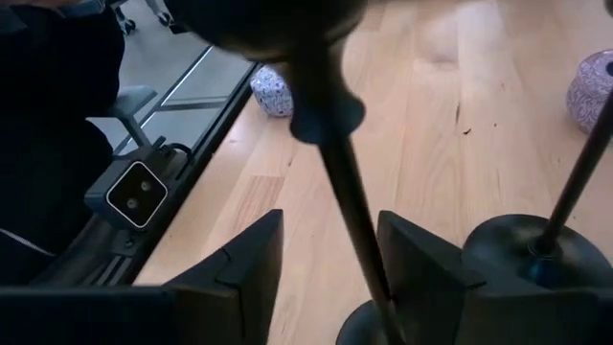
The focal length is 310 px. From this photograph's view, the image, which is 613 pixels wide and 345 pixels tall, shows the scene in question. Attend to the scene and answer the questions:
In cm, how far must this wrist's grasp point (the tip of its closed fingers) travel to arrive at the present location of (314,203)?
13.4

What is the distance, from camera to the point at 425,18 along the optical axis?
400 mm

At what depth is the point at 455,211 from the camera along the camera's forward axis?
20.6cm

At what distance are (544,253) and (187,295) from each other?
0.175m

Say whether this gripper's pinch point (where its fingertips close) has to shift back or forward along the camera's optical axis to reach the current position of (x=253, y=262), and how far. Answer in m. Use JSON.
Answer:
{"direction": "back", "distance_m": 0.042}

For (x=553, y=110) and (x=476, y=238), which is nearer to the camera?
(x=476, y=238)

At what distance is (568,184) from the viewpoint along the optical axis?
11.8 centimetres

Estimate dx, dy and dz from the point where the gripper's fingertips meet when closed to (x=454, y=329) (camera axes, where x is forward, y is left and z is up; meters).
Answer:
(-0.047, -0.020, -0.014)

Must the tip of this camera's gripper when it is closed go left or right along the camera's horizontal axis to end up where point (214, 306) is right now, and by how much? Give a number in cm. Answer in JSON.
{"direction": "left", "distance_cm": 2.4}

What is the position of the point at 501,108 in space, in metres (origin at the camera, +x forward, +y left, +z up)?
(0.258, -0.164, 0.052)

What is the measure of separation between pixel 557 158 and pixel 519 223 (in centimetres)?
7.5

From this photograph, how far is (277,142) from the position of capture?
30.7 centimetres

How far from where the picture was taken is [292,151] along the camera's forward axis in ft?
0.957

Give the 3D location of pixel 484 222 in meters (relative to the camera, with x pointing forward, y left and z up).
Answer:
(0.187, -0.108, -0.031)

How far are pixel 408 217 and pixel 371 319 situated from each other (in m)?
0.077

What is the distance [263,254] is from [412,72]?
1.007 feet

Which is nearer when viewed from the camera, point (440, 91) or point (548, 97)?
point (548, 97)

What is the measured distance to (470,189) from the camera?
0.215 metres

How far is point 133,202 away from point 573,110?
0.335m

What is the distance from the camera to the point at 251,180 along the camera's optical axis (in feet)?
0.919

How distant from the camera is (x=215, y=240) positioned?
244mm

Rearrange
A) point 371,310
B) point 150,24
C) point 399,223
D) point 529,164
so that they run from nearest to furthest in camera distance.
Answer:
point 399,223 → point 371,310 → point 529,164 → point 150,24

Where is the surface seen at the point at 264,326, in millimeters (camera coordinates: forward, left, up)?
(79, 10, -40)

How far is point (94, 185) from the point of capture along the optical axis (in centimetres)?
24.1

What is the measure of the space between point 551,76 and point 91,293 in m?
0.348

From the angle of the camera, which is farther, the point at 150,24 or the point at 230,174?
the point at 150,24

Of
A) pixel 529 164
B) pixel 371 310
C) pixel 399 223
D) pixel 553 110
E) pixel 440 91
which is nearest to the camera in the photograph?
pixel 399 223
